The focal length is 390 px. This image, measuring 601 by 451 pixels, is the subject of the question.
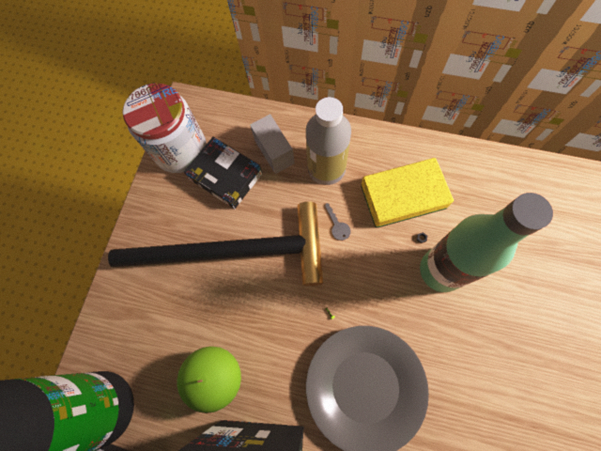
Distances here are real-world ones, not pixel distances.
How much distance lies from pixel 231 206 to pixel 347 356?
255 mm

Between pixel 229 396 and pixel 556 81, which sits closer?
pixel 229 396

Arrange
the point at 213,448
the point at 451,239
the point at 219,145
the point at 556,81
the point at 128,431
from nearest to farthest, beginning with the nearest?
the point at 213,448 < the point at 451,239 < the point at 128,431 < the point at 219,145 < the point at 556,81

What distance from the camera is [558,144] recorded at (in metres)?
0.970

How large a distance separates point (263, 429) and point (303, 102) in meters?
0.843

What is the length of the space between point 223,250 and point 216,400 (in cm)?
18.1

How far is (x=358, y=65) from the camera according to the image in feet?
2.890

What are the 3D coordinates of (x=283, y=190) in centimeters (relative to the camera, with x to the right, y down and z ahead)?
(-2.5, -5.1, 56.7)

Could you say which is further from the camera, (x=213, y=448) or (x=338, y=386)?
(x=338, y=386)

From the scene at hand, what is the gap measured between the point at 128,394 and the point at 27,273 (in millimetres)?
1137

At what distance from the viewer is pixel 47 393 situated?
0.353 meters

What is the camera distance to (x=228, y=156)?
557 millimetres

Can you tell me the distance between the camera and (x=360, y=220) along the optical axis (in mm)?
549

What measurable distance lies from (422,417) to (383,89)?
730 millimetres

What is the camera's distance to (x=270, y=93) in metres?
1.063

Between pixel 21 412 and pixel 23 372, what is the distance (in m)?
1.197

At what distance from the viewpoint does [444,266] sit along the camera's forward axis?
0.433 metres

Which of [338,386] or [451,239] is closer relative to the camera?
[451,239]

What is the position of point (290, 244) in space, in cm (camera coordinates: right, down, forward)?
(-1.3, 2.5, 51.6)

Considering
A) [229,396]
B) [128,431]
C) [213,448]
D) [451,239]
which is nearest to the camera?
[213,448]

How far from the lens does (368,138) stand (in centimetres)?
58.7

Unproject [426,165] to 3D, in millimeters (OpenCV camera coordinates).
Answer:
(172, -81, 537)

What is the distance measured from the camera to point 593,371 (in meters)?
0.477
